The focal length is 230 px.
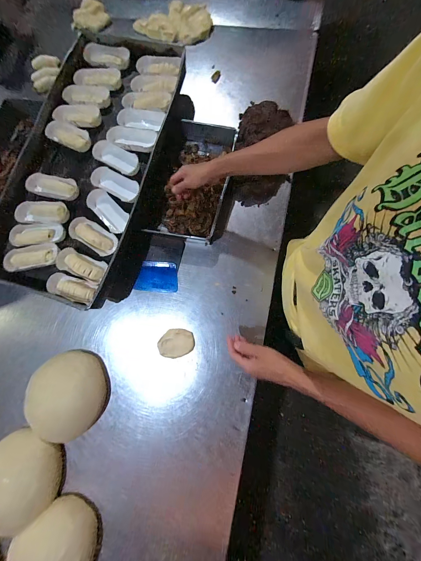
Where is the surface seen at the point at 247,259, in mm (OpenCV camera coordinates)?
(105, -68, 662)

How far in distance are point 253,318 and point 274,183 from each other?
39.0 centimetres

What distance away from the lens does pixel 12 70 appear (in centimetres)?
75.0

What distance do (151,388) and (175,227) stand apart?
0.444 meters

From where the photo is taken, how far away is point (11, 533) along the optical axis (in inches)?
21.83

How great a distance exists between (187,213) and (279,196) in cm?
27.2

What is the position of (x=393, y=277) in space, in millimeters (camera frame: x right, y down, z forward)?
(171, -5, 219)

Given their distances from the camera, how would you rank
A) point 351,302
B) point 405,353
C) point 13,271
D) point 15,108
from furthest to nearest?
point 15,108
point 13,271
point 351,302
point 405,353

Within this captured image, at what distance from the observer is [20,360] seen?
2.338 ft

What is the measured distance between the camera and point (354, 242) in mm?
259

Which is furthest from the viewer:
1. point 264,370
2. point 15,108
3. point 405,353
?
point 15,108

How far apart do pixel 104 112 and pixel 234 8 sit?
2.095ft

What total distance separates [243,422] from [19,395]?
0.650 meters

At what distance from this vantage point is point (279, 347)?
0.616m

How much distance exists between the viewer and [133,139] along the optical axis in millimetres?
625

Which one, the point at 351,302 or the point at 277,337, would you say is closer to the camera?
the point at 351,302

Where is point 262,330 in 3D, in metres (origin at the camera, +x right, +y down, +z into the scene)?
(0.136, 0.128, 0.632)

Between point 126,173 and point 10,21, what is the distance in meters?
0.747

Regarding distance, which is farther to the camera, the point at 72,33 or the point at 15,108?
the point at 72,33

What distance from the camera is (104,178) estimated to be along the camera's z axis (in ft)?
1.996

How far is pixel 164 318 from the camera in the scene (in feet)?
2.129

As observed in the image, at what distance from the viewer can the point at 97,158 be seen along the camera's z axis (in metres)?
0.606

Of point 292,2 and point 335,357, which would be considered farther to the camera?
point 292,2
